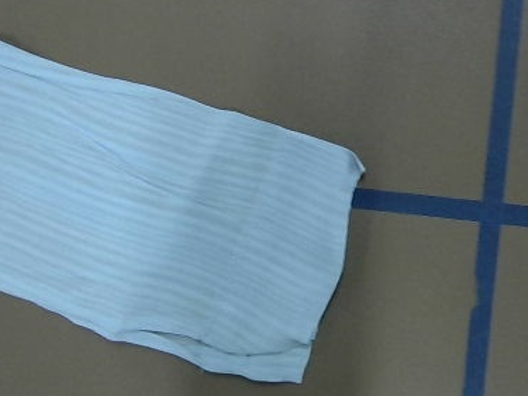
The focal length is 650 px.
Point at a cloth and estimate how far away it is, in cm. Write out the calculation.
Location: (166, 220)
Edges: (49, 309), (132, 83)
Apparent size = sqrt((132 - 49)**2 + (309 - 83)**2) = 241 px
Actual size ~ 12.0 cm
Distance = focal length * actual size / apparent size = 650 * 12.0 / 241 = 32.4 cm
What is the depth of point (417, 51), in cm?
31.4
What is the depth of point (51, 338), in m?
0.327
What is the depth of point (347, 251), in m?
0.315
